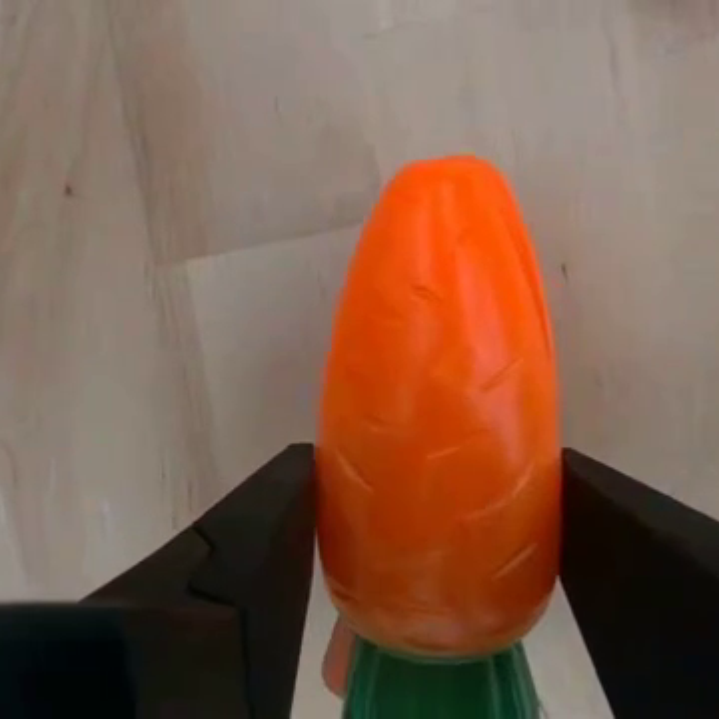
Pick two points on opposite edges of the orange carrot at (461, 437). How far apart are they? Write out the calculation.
Physical size: about 3.5 cm
Edges: (318, 437), (558, 437)
Size in the image = 558 - 318 = 240 px
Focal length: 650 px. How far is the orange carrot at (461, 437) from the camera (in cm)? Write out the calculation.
Distance = focal length * physical size / size in the image = 650 * 3.5 / 240 = 9.5 cm
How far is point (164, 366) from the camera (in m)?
0.132
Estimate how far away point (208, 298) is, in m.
0.129
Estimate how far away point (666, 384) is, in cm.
11.7
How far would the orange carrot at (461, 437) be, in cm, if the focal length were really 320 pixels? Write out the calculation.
Distance = focal length * physical size / size in the image = 320 * 3.5 / 240 = 4.7 cm
